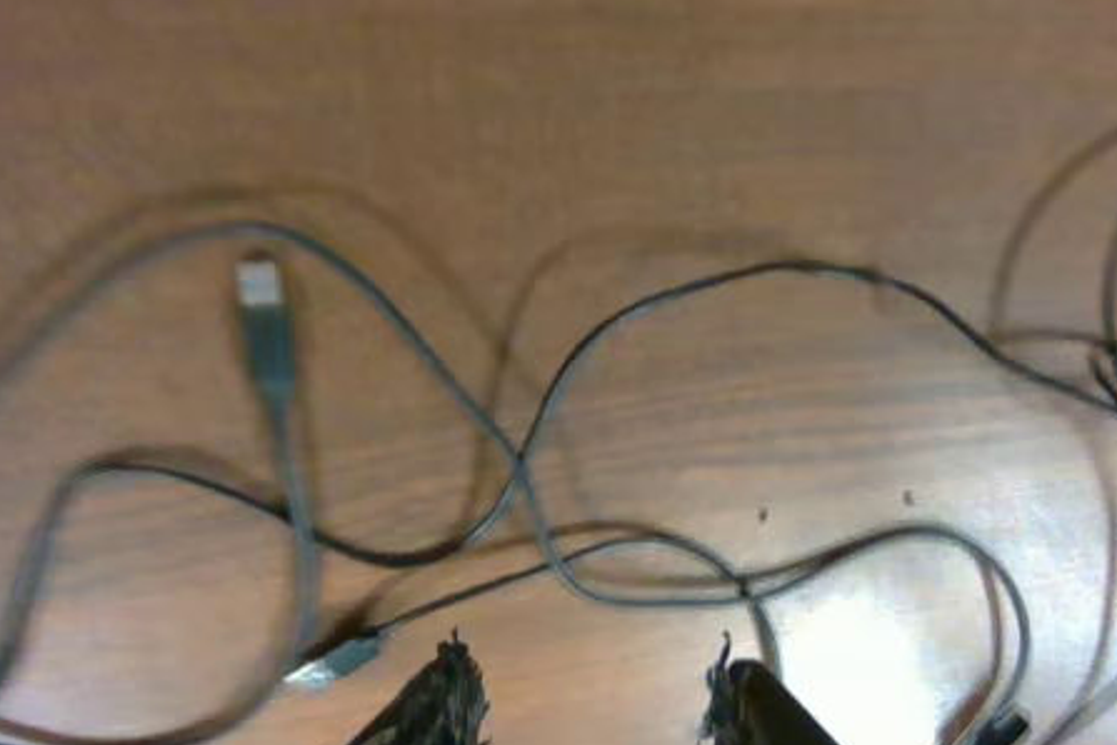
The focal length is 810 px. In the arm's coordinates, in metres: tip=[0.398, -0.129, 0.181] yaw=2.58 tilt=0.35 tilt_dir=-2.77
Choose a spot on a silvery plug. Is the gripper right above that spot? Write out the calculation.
Silvery plug: pixel (261, 298)
Going straight down, the gripper lands at: (495, 412)
Gap right in the image ~ -0.073 m
Gap up in the image ~ 0.039 m
Image right, in the arm's axes = (cos(yaw), sin(yaw)) = (cos(2.58), sin(2.58)) = (-0.846, 0.533)
Image up, in the arm's axes = (-sin(yaw), cos(yaw)) = (-0.533, -0.846)
Move = gap right * image right + gap up * image up = -0.073 * (-0.846, 0.533) + 0.039 * (-0.533, -0.846) = (0.041, -0.072) m
Target = tip + move = (0.398, -0.129) + (0.041, -0.072) = (0.439, -0.201) m
Distance to move = sqrt(0.041**2 + (-0.072)**2) = 0.083 m
Lined up (within 0.02 m)? 0.083 >= 0.02, so no
